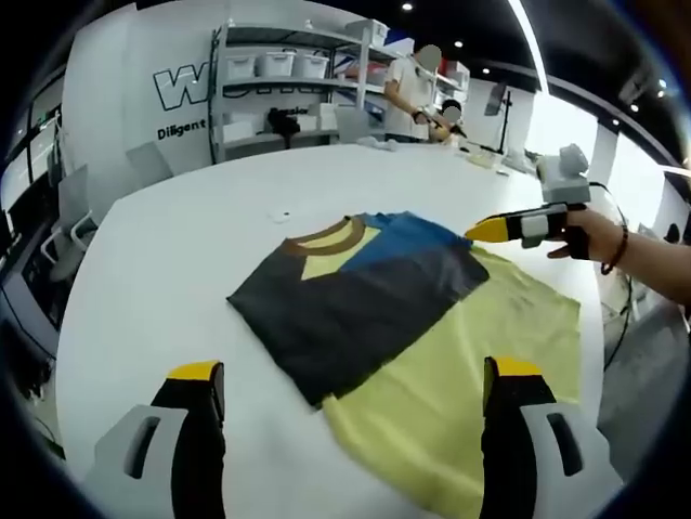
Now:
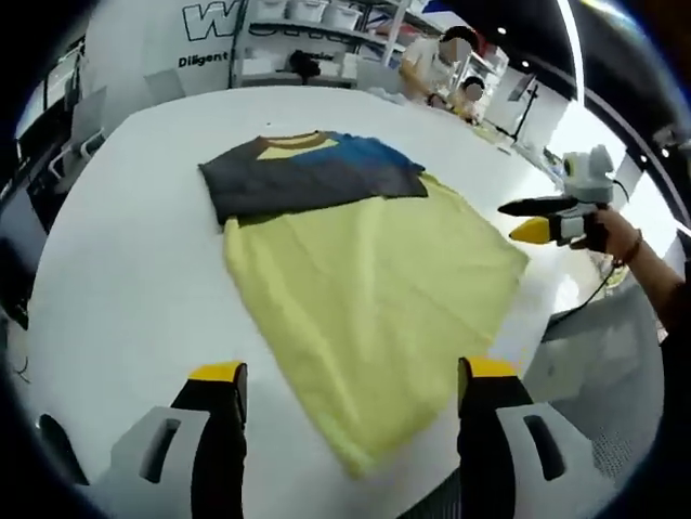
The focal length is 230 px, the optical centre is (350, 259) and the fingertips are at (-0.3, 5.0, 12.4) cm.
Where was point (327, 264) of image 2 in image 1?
[443, 404]
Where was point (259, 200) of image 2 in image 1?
[345, 356]
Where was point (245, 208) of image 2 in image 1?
[336, 375]
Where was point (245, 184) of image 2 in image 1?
[311, 331]
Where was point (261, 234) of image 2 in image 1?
[369, 402]
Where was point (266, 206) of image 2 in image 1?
[358, 362]
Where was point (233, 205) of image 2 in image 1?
[318, 373]
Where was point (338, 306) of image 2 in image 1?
[471, 446]
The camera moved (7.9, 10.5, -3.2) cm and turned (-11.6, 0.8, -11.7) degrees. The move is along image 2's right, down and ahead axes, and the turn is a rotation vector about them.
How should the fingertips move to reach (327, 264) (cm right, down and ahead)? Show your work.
In image 1: (443, 404)
Lens distortion: too large to triangulate
Depth by eye: about 20.5 cm
Right of the camera = (x - centre x) * depth / focal length = (327 - 350) * 20.5 / 230 = -2.0 cm
Down from the camera = (y - centre y) * depth / focal length = (264 - 259) * 20.5 / 230 = 0.4 cm
From the fingertips = (right, down, depth) - fingertips = (-2.0, 0.4, 20.5) - (-0.3, 5.0, 12.4) = (-1.7, -4.6, 8.1) cm
Between the fingers? no
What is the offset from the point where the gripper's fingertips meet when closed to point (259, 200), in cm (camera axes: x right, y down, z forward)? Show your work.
In image 1: (345, 356)
Lens distortion: too large to triangulate
Depth by eye: about 23.1 cm
Right of the camera: about -9.9 cm
Down from the camera: about -6.4 cm
From the fingertips = (right, down, depth) - fingertips = (-9.9, -6.4, 23.1) - (-0.3, 5.0, 12.4) = (-9.6, -11.4, 10.7) cm
Between the fingers? no
